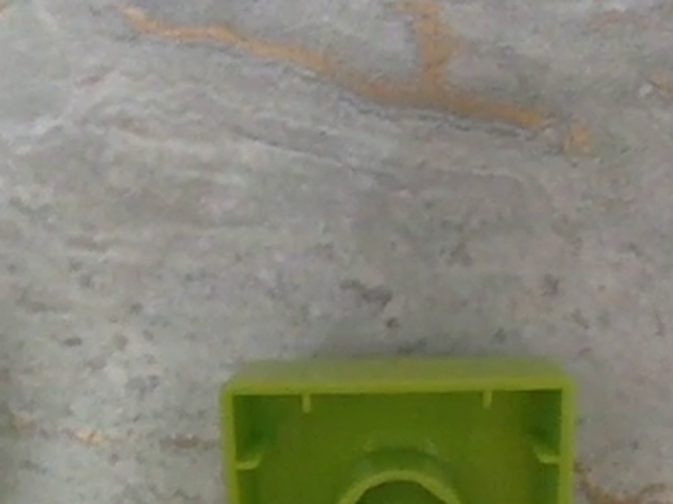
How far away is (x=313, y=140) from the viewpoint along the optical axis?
3.49 inches

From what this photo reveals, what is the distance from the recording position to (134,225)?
0.091 meters

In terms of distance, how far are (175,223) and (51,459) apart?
0.097ft

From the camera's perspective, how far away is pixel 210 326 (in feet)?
0.298

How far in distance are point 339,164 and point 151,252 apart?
22 millimetres

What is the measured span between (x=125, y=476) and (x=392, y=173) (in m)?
0.044

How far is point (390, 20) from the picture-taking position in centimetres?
8.7

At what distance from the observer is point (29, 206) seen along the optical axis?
0.091 metres

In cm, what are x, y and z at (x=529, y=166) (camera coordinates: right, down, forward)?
(2.0, -0.9, 8.8)

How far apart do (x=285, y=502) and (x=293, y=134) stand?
0.037m

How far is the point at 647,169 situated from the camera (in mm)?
87

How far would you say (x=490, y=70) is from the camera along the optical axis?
8.7 cm

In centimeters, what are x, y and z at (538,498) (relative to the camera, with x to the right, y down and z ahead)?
(2.0, 2.4, 8.1)

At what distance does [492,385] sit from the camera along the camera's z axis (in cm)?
7.5

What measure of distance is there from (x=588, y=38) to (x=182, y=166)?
4.3cm

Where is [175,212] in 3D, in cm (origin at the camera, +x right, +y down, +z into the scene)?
(-1.6, -0.4, 9.0)

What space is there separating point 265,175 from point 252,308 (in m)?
0.014

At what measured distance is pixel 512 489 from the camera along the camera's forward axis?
8.1cm
